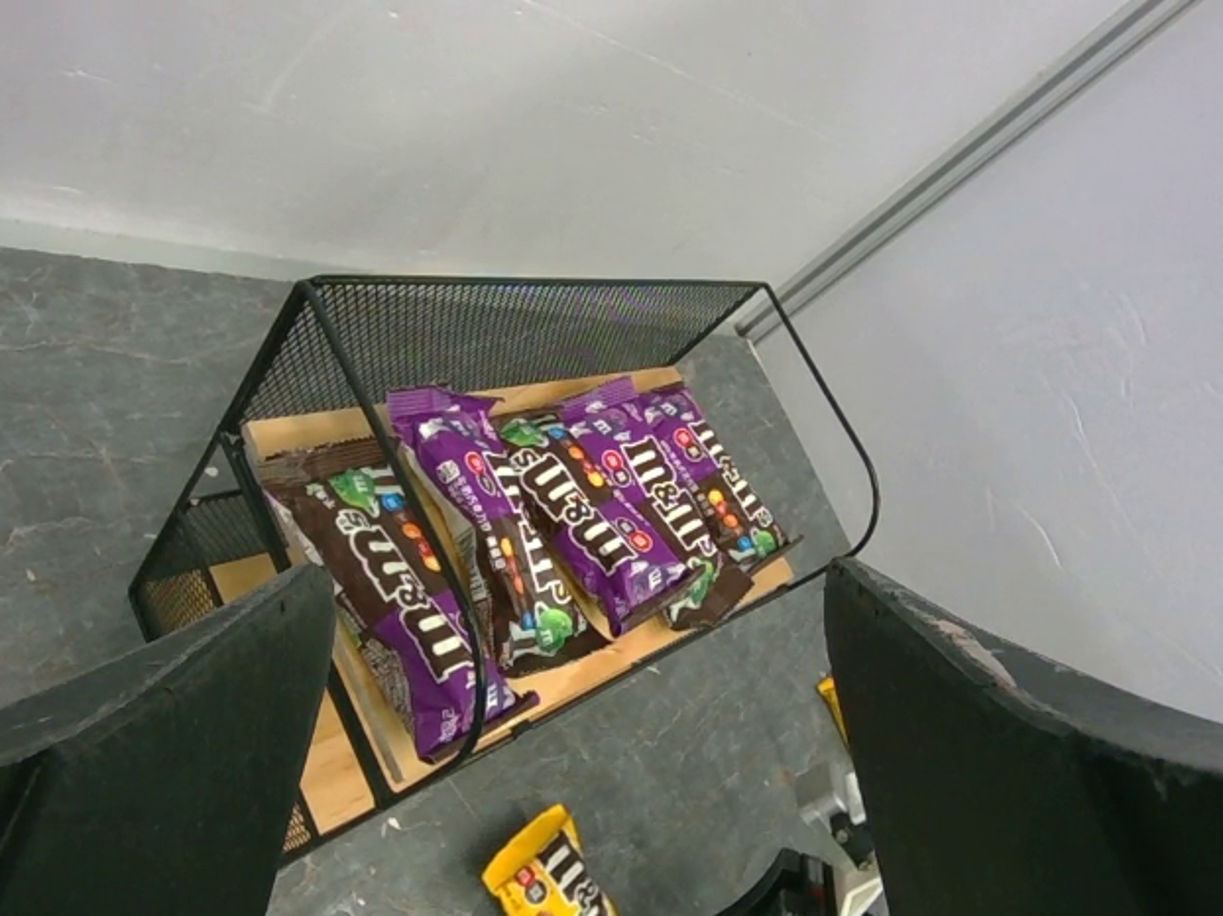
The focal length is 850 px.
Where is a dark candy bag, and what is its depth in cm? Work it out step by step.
Location: (545, 633)
Opposite edges: (430, 387), (558, 664)
Span in the image = √((558 − 430)² + (664 − 387)²) = 305 px
True span ≈ 12.7 cm
Distance from the camera = focal length × true span / span in the image = 850 × 12.7 / 305 = 35.4 cm
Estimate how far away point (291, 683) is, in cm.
12.6
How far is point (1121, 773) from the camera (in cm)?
6.8
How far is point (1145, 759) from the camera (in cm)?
6.7
